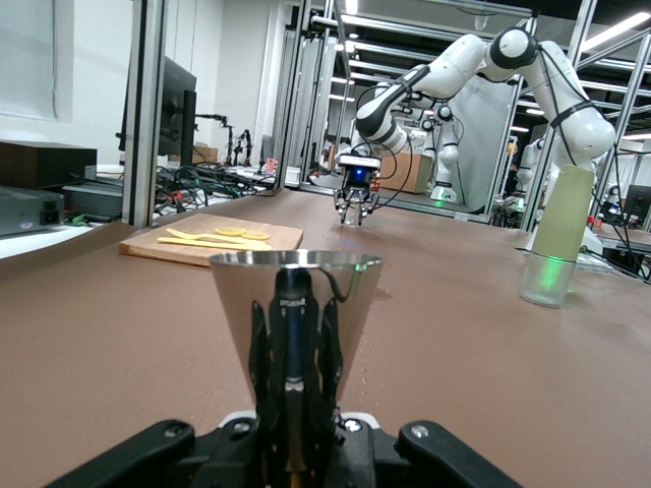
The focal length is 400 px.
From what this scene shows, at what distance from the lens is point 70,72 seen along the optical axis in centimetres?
278.5

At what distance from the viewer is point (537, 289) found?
66.4cm

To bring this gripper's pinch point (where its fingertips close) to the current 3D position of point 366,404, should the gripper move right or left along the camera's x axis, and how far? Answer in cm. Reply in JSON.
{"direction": "right", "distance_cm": 4.0}

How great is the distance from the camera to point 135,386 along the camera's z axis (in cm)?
28.4

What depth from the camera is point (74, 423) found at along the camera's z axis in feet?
0.789

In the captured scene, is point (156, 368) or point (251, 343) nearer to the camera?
point (251, 343)

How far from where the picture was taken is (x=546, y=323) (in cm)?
57.2

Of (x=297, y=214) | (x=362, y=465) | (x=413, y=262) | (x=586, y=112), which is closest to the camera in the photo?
(x=362, y=465)

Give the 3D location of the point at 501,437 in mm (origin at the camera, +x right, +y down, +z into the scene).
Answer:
(131, 143, 295)

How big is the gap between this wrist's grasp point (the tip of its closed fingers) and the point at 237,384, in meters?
0.162

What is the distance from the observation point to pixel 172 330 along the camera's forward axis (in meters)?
0.372

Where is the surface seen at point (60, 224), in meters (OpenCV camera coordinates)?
(-0.446, -0.040, 0.648)

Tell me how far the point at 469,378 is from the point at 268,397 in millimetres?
328

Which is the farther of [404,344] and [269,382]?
[404,344]

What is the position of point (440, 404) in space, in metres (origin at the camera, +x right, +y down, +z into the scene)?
(0.093, 0.130, 0.326)

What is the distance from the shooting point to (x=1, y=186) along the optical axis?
617 millimetres

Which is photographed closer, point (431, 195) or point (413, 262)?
point (413, 262)

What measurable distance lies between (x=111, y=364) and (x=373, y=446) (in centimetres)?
27.1

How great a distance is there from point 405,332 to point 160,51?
0.565 meters

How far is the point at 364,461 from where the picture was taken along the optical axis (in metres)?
0.095

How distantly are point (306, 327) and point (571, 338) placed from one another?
1.836ft

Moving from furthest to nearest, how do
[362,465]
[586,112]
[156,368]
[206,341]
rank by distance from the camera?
[586,112] > [206,341] > [156,368] > [362,465]

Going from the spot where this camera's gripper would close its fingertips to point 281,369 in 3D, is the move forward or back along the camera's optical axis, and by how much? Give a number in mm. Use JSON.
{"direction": "back", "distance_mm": 68}

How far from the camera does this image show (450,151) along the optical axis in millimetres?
2919

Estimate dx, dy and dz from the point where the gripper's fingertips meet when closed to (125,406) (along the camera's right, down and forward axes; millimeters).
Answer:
(-127, 44, 99)

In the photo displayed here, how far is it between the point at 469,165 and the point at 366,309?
10.335ft

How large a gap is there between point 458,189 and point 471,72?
198.6 cm
